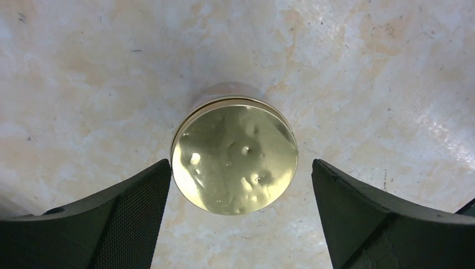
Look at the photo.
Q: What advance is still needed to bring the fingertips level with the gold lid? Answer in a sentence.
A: Measured along the approach axis, the fingertips are short of the gold lid by 0.007 m.
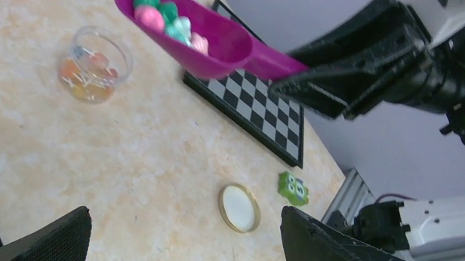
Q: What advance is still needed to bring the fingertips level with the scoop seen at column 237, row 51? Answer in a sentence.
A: Measured along the approach axis, the fingertips are short of the scoop seen at column 237, row 51 by 0.188 m.
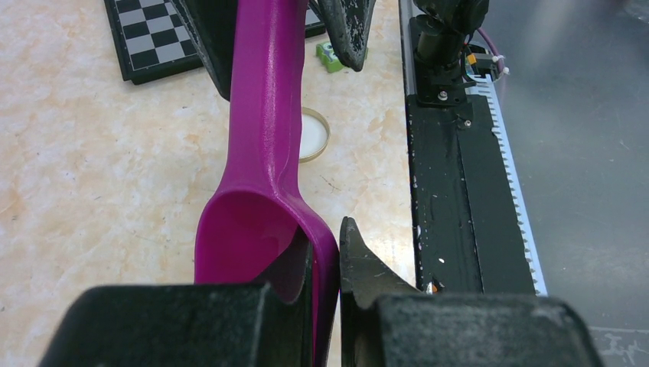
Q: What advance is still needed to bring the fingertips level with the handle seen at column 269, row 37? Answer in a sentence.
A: Measured along the approach axis, the fingertips are short of the handle by 0.034 m.
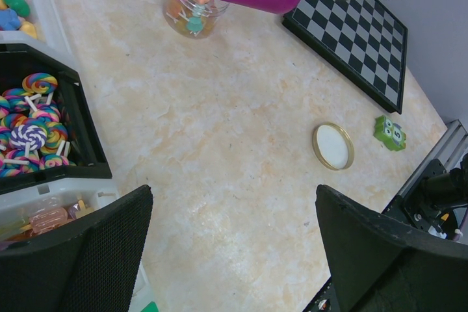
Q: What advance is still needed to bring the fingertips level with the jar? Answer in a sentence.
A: Measured along the approach axis, the fingertips are short of the jar by 0.318 m.
